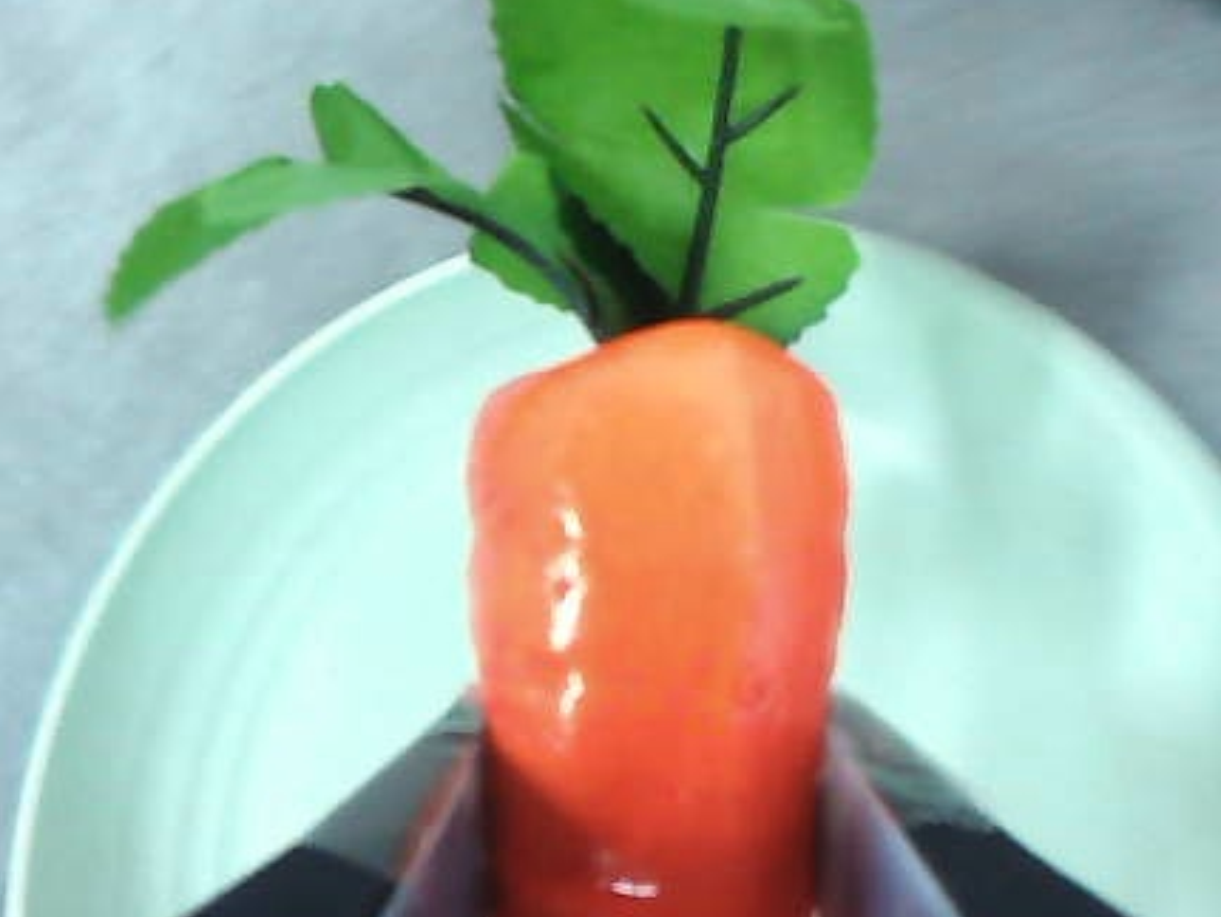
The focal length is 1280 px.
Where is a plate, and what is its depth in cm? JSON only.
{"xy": [1083, 626], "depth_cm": 19.5}
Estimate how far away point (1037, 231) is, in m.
0.225
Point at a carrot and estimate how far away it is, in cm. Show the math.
Position in the image: (654, 478)
Edge pixels: (486, 745), (821, 738)
Size in the image = sqrt((821 - 486)^2 + (745 - 738)^2) = 335 px
Actual size: about 3.1 cm
Depth = focal length * actual size / size in the image = 1280 * 3.1 / 335 = 11.8 cm
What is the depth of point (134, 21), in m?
0.307
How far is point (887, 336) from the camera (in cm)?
21.6
